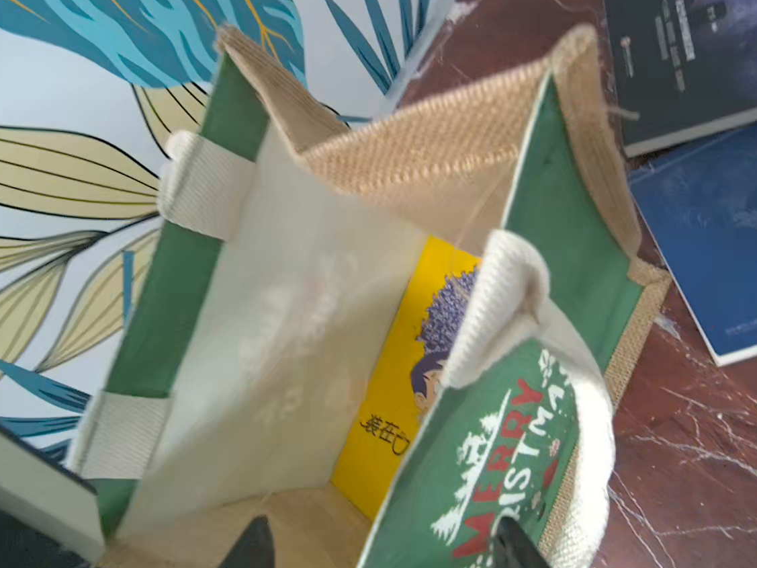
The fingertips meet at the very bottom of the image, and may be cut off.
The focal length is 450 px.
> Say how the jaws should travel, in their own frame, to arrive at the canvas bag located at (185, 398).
Left by 100 millimetres; down by 66 millimetres; forward by 120 millimetres
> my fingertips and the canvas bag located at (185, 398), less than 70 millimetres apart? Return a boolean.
False
